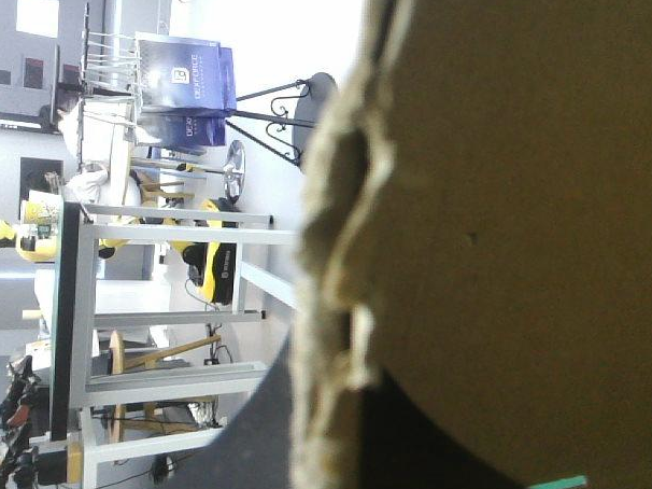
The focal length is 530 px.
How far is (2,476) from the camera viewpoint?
1.684 m

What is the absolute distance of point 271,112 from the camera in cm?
274.0

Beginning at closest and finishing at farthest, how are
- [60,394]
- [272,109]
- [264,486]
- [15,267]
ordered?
[264,486], [60,394], [272,109], [15,267]

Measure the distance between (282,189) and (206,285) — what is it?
0.948 meters

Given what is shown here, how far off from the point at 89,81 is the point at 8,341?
139.72 inches

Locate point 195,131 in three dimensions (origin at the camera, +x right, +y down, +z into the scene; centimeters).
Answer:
(-53.8, -46.4, 217.0)

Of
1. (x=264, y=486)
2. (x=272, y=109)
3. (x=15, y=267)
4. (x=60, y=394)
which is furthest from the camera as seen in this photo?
(x=15, y=267)

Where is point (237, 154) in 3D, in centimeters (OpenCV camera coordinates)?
(-60.1, -60.9, 357.0)

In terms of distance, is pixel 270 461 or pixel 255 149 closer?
pixel 270 461

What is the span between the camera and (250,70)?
3.264 m

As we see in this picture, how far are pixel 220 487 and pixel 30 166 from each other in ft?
16.913

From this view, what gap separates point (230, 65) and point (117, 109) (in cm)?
53.2

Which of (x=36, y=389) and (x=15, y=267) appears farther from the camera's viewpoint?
(x=15, y=267)

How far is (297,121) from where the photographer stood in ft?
8.095

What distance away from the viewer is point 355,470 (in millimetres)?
66

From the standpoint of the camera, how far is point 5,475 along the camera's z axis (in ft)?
5.544

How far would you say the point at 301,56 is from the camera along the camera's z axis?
2636 millimetres

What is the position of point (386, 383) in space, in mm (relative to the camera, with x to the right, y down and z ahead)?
(10, 23, 89)

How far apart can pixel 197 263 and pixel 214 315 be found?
51.1 centimetres

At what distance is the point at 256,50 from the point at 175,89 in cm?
132.1

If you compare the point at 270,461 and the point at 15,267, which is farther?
the point at 15,267

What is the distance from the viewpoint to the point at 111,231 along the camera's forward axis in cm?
174.3

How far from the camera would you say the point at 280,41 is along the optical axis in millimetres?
2877
